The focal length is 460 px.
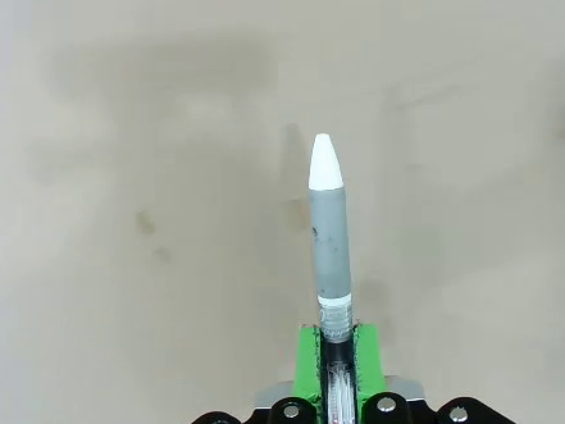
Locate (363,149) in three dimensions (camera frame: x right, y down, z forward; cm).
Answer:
(3.0, -2.4, 17.3)

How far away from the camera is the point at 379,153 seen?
17.4cm

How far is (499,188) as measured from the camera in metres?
0.181

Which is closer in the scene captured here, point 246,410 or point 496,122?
point 496,122

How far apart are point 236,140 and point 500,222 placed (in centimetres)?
11.6

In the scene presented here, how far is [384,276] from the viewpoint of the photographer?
0.186 m

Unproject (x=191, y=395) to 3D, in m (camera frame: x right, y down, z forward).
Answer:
(-0.042, 0.081, 0.193)

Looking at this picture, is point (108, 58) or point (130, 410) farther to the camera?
point (130, 410)

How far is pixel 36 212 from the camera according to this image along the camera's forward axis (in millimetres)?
169

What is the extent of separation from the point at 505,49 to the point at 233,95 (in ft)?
0.362

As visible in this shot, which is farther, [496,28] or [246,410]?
[246,410]

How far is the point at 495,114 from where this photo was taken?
6.80 inches

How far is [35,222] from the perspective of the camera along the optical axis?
0.559ft

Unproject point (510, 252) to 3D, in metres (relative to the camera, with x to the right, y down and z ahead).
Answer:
(0.101, 0.018, 0.188)

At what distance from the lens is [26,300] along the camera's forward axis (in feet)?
0.582

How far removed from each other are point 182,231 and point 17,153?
7.5cm

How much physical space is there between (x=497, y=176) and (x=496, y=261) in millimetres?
39

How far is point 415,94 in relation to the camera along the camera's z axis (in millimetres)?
169

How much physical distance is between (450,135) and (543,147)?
0.047 meters

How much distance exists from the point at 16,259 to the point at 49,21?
0.318 feet

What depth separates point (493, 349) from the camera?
7.88 inches
